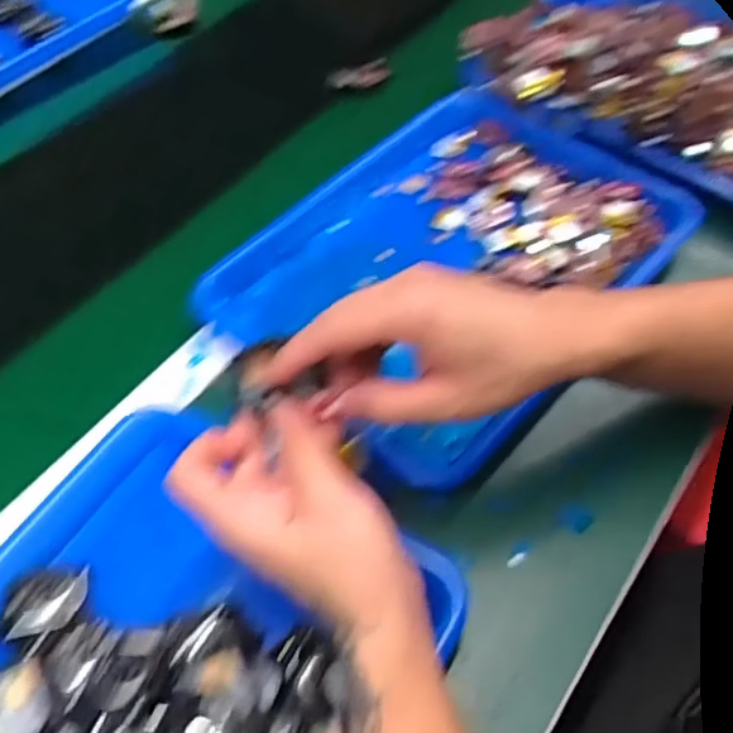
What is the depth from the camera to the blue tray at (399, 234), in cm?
56.6
